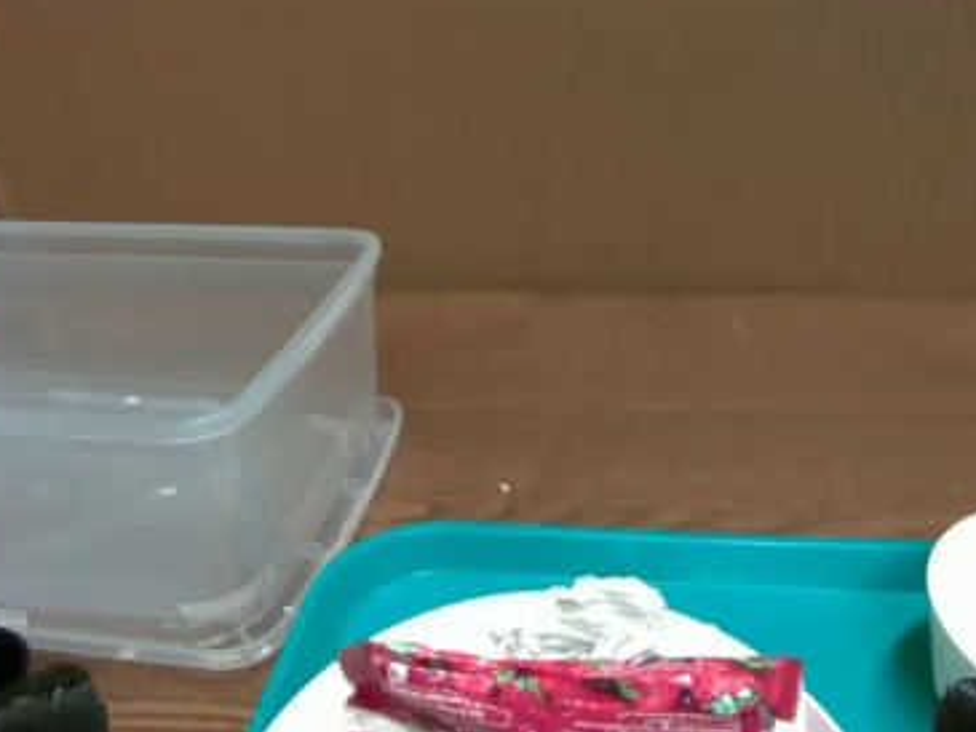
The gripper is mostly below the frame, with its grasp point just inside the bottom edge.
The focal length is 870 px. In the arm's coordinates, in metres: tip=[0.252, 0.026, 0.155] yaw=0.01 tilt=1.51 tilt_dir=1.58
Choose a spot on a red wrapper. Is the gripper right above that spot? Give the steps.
Red wrapper: at (573, 709)
Spot straight below the gripper: below the image
Gap right in the image ≈ 0.013 m
Gap up in the image ≈ 0.102 m
Image right, in the arm's axes = (cos(yaw), sin(yaw)) = (cos(0.01), sin(0.01)) = (1.000, 0.010)
Image up, in the arm's axes = (-sin(yaw), cos(yaw)) = (-0.010, 1.000)
Move = gap right × image right + gap up × image up = 0.013 × (1.000, 0.010) + 0.102 × (-0.010, 1.000) = (0.012, 0.102) m
Target = tip + move = (0.252, 0.026) + (0.012, 0.102) = (0.264, 0.128) m
Distance to move = √(0.012² + 0.102²) = 0.103 m
Lined up (within 0.02 m)? 0.103 ≥ 0.02, so no
